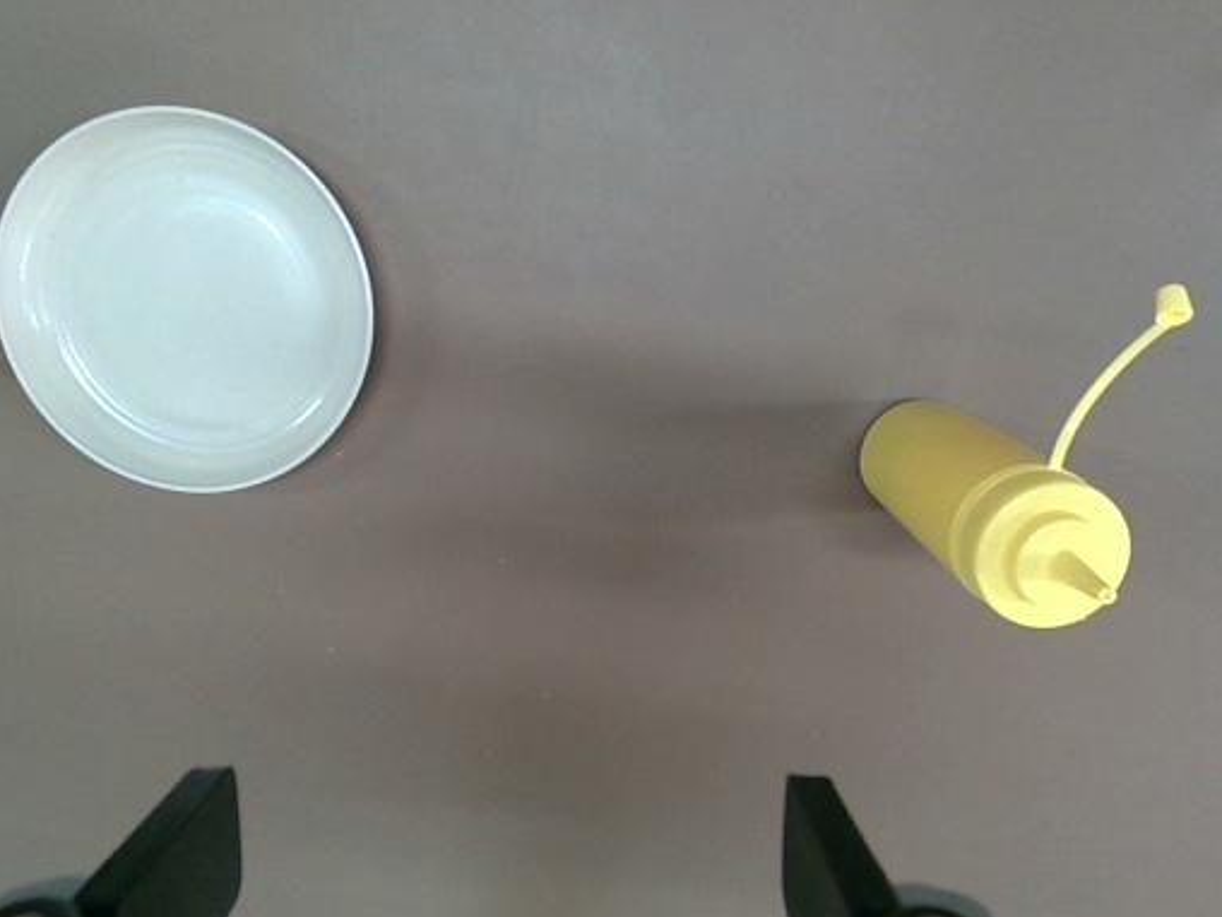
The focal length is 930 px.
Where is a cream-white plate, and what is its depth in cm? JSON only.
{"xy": [181, 287], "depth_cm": 49.7}
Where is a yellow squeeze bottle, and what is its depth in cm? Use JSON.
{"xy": [1037, 540], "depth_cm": 35.4}
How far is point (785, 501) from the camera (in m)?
0.53
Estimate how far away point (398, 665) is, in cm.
55.8
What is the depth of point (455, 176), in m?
0.49
